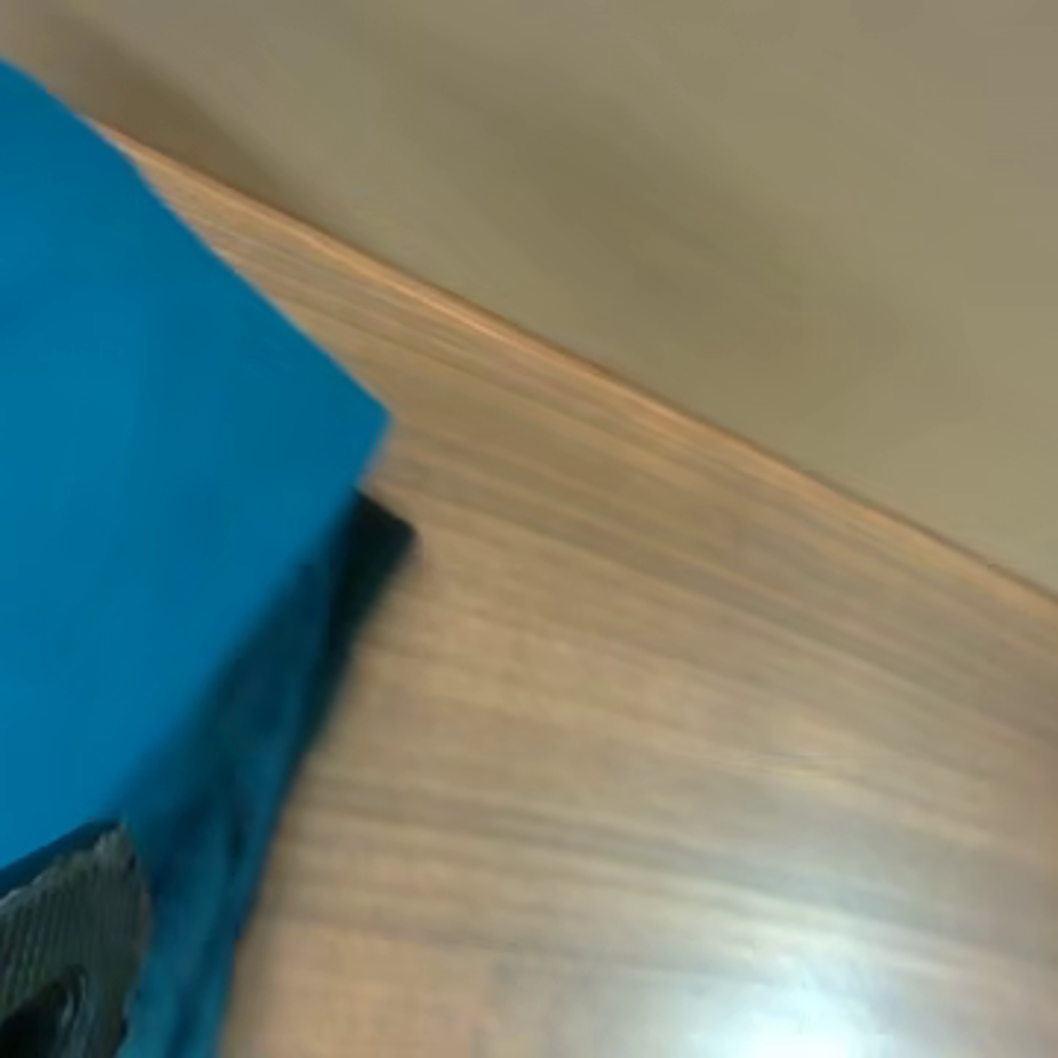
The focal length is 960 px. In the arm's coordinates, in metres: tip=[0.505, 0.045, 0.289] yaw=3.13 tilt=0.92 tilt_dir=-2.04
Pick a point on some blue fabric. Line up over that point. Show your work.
Blue fabric: at (19, 439)
Going straight down, the gripper lands at: (225, 862)
Offset right in the image ≈ -0.070 m
Offset up in the image ≈ 0.091 m
Image right, in the arm's axes = (cos(yaw), sin(yaw)) = (cos(3.13), sin(3.13)) = (-1.000, 0.012)
Image up, in the arm's axes = (-sin(yaw), cos(yaw)) = (-0.012, -1.000)
Move = offset right × image right + offset up × image up = -0.070 × (-1.000, 0.012) + 0.091 × (-0.012, -1.000) = (0.069, -0.092) m
New position = tip + move = (0.505, 0.045) + (0.069, -0.092) = (0.574, -0.047) m
Distance to move = √(0.069² + (-0.092)²) = 0.115 m
Already lined up (within 0.02 m)? 0.115 ≥ 0.02, so no
